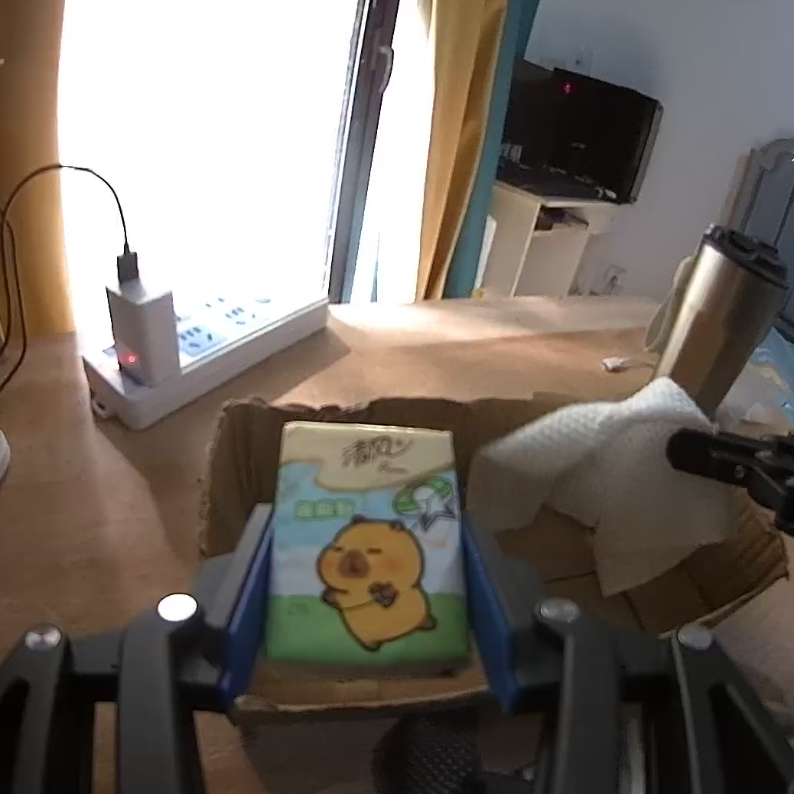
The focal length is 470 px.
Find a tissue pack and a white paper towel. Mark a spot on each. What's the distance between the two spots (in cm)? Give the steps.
Tissue pack: pixel (366, 564), depth ≈ 10.1 cm
White paper towel: pixel (595, 463), depth ≈ 20.1 cm
Gap in the image plane ≈ 10.9 cm
Depth gap = 20.1 - 10.1 = 10.0 cm
Distance = sqrt(gap in the image plane^2 + depth gap^2) = sqrt(10.9^2 + 10.0^2) = 14.8 cm
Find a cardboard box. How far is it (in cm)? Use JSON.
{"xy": [714, 580], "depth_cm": 20.0}
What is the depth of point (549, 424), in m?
0.21
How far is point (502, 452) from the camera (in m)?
0.21
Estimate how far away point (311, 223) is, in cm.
120.4
